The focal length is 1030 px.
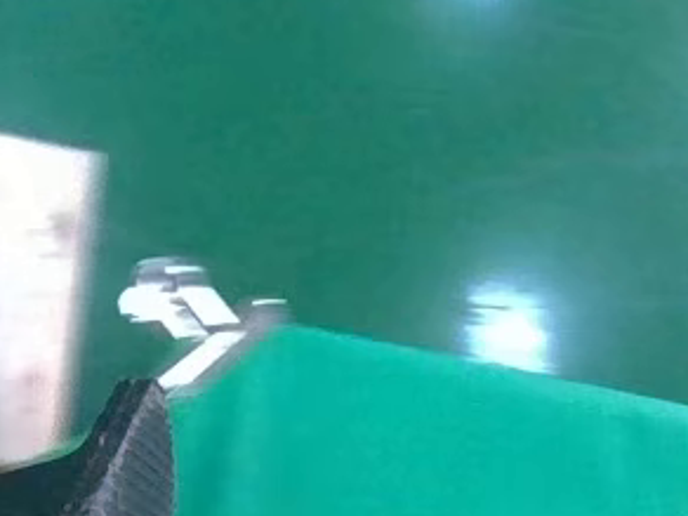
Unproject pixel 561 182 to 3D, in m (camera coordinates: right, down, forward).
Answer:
(0.127, -0.043, 0.593)

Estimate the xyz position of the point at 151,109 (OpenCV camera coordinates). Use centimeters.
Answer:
(-9.5, -7.3, 53.4)

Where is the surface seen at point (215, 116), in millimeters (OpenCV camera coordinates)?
(-64, -71, 543)

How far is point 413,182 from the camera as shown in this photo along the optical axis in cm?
56.4

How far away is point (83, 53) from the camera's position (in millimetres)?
533

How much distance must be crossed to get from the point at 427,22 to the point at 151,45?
15.8 cm

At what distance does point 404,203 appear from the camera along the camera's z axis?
0.56 meters

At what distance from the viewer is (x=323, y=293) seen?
0.53 meters

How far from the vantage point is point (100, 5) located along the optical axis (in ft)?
1.78

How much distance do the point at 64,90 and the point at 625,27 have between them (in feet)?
1.12

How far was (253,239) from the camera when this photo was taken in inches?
20.71

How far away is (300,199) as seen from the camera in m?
0.54

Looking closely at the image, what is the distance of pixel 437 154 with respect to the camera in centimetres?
57.4

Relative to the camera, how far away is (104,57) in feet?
1.76

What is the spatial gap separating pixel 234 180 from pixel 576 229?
197 mm
